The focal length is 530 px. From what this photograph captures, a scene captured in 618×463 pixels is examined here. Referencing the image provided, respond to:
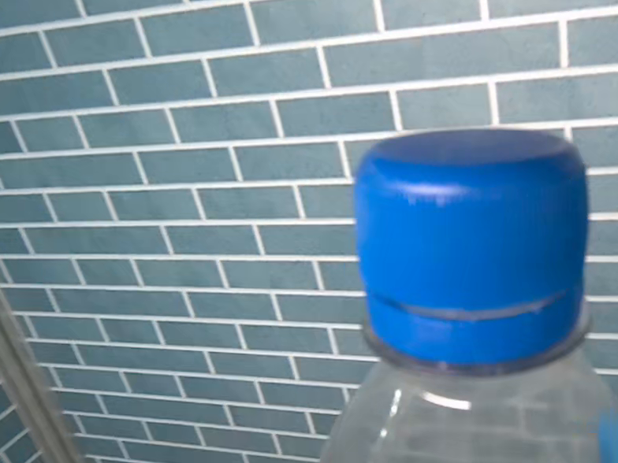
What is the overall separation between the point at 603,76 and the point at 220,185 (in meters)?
0.406

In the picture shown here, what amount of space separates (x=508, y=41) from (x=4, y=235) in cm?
68.3

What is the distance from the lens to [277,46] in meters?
0.517

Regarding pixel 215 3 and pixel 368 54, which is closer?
pixel 368 54

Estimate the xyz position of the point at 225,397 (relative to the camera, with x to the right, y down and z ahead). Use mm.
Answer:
(-97, 206, 777)

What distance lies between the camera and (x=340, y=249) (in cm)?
58.2

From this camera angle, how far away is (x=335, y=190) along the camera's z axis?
555 millimetres

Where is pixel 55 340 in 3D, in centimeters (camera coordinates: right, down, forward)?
(-32.7, 14.1, 89.0)

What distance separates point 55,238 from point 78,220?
0.172 ft

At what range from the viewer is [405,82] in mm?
468

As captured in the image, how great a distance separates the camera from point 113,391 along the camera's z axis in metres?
0.885

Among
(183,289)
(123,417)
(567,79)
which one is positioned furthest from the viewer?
(123,417)

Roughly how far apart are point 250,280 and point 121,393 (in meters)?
0.327

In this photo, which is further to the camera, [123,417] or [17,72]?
[123,417]

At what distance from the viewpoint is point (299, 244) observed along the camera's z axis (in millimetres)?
607

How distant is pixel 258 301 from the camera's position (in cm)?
67.3

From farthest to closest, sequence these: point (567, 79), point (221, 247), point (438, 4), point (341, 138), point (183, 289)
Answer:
1. point (183, 289)
2. point (221, 247)
3. point (341, 138)
4. point (438, 4)
5. point (567, 79)

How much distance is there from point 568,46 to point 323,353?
16.89 inches

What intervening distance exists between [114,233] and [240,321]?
17.5cm

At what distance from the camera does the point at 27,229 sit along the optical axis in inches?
31.65

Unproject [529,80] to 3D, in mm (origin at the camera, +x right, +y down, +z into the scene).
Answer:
(181, -119, 412)

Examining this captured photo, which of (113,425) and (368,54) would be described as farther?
(113,425)

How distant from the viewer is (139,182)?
0.675 metres
